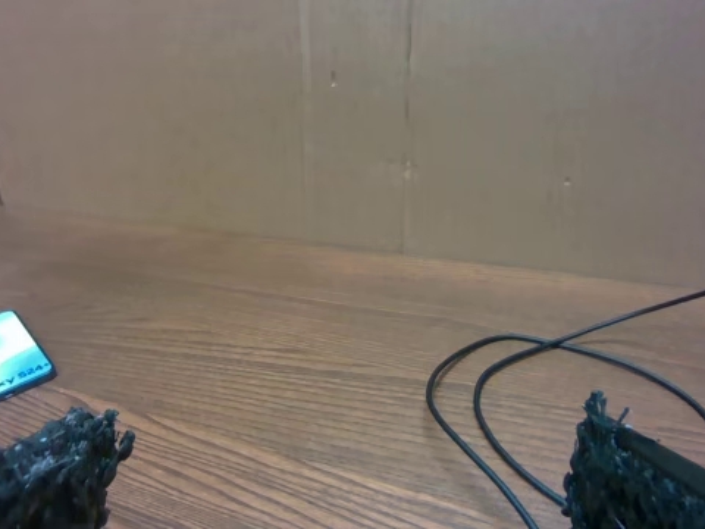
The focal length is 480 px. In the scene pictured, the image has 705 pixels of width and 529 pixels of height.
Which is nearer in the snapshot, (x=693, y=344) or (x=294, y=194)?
(x=693, y=344)

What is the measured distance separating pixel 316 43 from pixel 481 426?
1.601ft

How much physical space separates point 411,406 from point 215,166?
49.9cm

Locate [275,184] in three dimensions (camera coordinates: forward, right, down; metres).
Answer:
(0.697, -0.113, -0.117)

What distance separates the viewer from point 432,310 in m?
0.52

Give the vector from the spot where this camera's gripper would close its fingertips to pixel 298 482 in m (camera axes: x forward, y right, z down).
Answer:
(0.222, -0.035, 0.111)

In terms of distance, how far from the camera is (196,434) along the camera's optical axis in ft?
1.17

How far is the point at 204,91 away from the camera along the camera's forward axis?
2.225ft

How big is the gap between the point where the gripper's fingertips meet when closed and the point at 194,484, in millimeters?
270

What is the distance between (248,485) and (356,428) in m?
0.09

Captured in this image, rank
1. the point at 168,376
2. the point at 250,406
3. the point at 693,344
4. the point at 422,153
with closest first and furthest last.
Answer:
the point at 250,406
the point at 168,376
the point at 693,344
the point at 422,153

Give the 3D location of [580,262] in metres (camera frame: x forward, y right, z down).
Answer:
(0.586, 0.280, -0.003)

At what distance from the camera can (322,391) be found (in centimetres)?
40.1

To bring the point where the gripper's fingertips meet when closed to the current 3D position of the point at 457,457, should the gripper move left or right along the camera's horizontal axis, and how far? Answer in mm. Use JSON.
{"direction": "right", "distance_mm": 74}

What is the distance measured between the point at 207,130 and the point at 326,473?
54.6cm

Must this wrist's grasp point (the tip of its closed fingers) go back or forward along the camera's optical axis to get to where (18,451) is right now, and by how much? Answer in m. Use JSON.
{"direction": "back", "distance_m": 0.025}

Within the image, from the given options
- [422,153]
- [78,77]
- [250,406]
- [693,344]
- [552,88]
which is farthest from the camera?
[78,77]

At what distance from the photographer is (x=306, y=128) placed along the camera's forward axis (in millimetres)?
647

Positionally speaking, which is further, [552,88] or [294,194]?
[294,194]

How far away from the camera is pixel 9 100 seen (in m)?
0.82

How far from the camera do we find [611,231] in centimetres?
56.0

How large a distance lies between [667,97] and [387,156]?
0.31 meters

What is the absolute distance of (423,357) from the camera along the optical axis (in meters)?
0.44

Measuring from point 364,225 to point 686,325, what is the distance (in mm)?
390

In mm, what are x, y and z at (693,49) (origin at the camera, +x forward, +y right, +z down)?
(468, 337, -213)

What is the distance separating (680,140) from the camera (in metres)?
0.50
